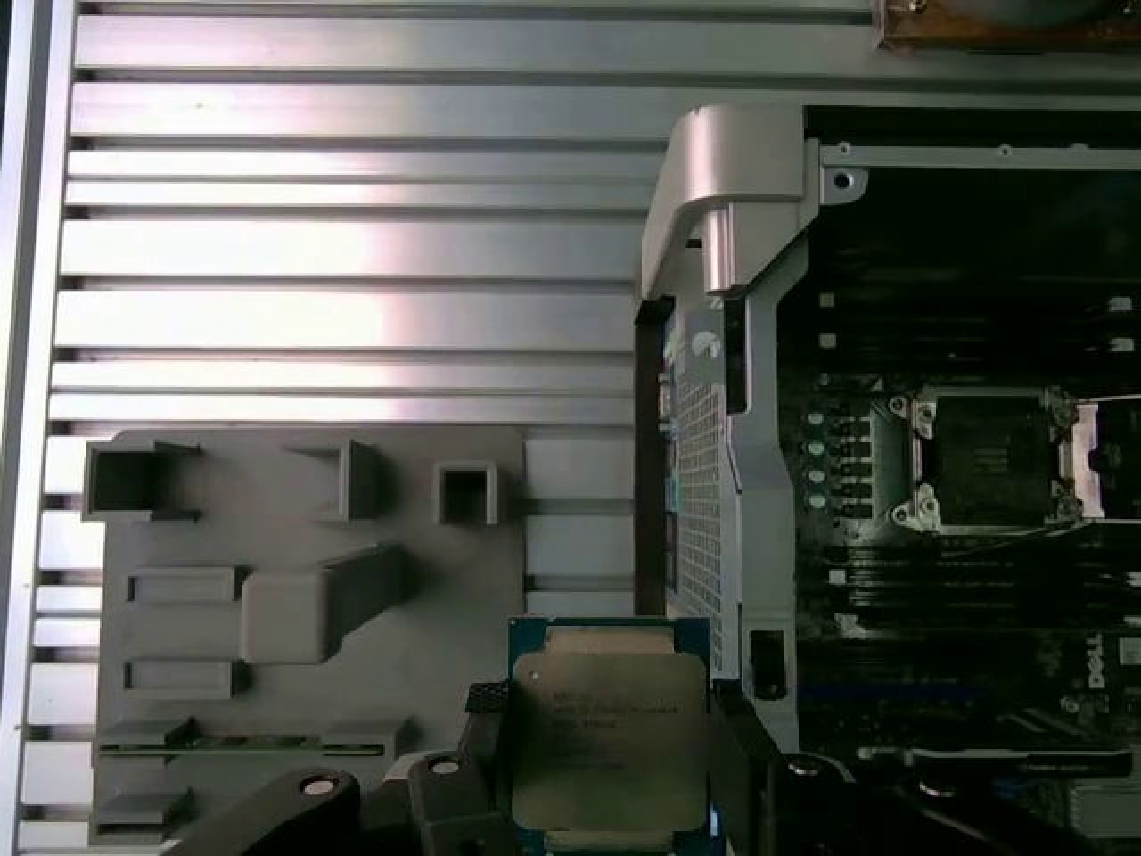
Quick one: is the socket located at x=992, y=455 under 4.7 cm wide? Return JSON.

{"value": false}

Of the socket located at x=992, y=455 and the tray located at x=302, y=609, which sits deeper in the scene? Return JSON.

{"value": "socket"}

